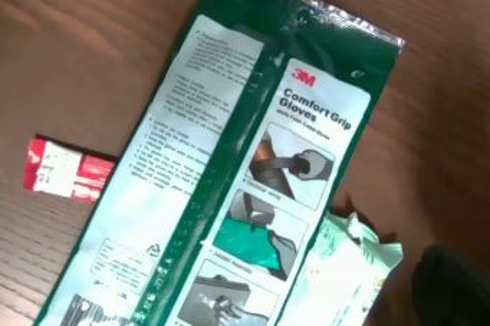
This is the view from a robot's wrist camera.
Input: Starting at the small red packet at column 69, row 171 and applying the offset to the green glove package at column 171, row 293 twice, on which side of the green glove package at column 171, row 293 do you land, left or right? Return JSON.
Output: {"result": "right"}
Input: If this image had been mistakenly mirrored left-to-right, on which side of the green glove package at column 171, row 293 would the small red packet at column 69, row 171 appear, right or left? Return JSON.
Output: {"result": "right"}
